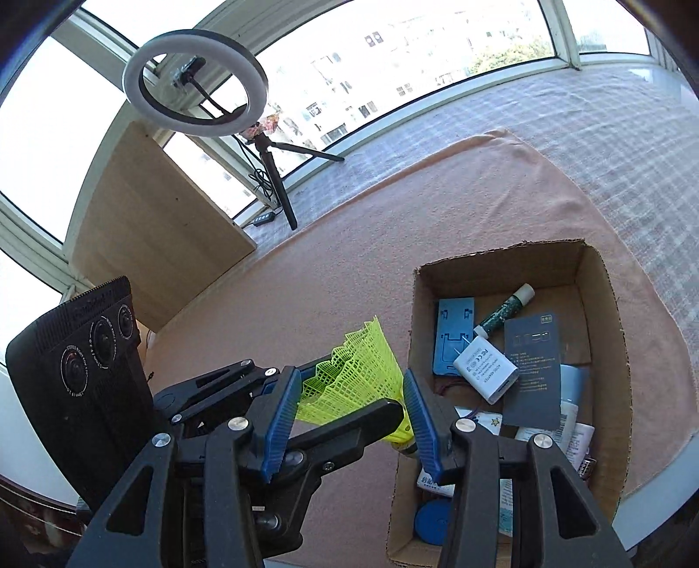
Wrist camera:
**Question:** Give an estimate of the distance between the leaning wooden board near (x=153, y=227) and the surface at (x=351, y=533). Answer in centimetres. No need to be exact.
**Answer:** 67 centimetres

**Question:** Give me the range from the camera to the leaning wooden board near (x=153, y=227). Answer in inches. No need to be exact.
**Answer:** 19 inches

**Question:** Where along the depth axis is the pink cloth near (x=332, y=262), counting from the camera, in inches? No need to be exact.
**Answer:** 16 inches

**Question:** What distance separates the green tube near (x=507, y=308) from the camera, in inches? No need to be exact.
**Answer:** 8 inches

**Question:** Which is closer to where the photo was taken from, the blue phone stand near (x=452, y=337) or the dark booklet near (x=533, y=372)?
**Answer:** The dark booklet

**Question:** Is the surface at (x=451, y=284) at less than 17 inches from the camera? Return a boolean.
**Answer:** True

